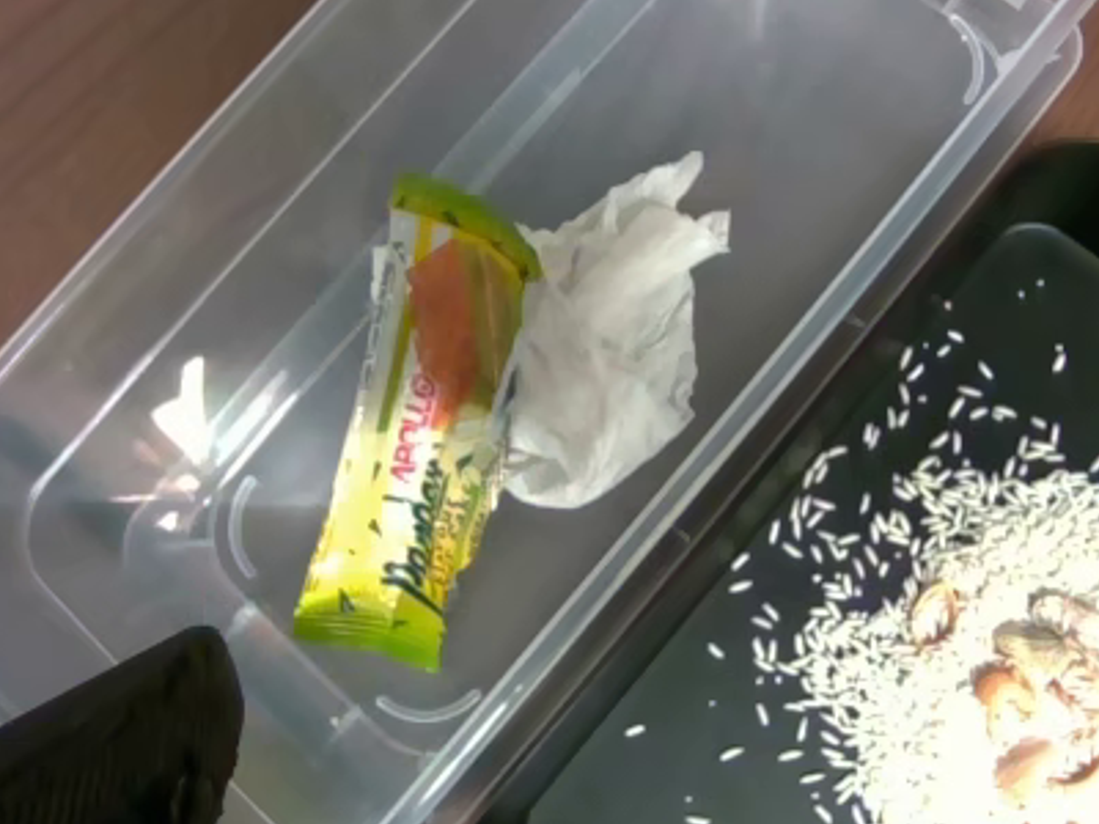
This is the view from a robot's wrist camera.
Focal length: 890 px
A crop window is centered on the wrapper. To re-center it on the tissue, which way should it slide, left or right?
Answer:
Right
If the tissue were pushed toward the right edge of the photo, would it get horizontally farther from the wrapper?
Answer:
Yes
